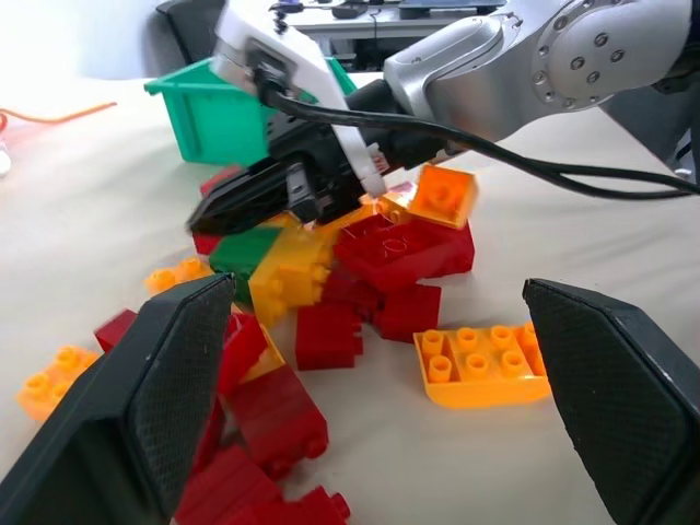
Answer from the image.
Say the depth of the green block seen at [246, 249].
23.7 centimeters

The point at [333, 509] is how far from the camera?
14.1 centimeters

Which would the camera see as farther away: the point at [333, 135] or the point at [330, 118]?
The point at [333, 135]

distance from camera to the point at [341, 387]?
20.4 centimeters

distance camera the point at [479, 380]
17.8 centimeters

how far away is the point at [207, 115] from the green block seen at [246, 249]
21.6 centimeters

What is the distance between the camera and the point at [207, 115]?
39.4 centimeters

